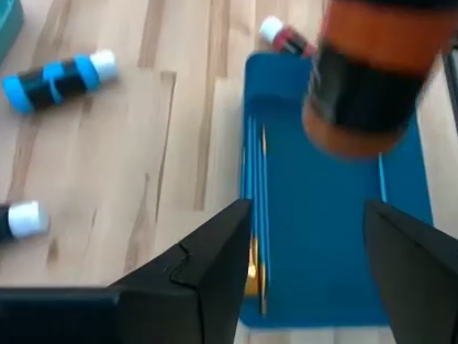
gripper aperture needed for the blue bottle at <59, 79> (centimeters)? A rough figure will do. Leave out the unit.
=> 4
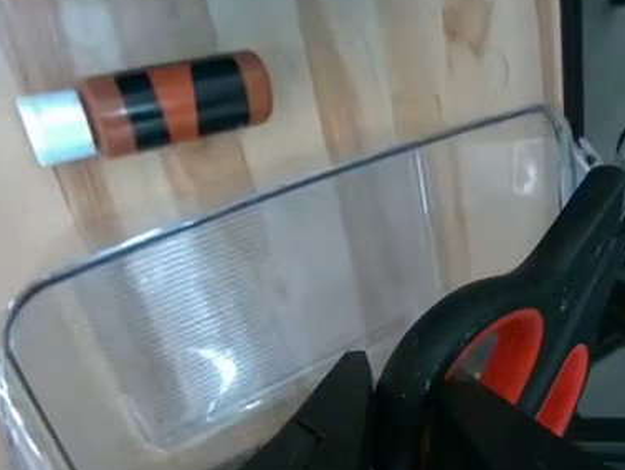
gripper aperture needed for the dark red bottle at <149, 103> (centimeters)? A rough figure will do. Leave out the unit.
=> 3
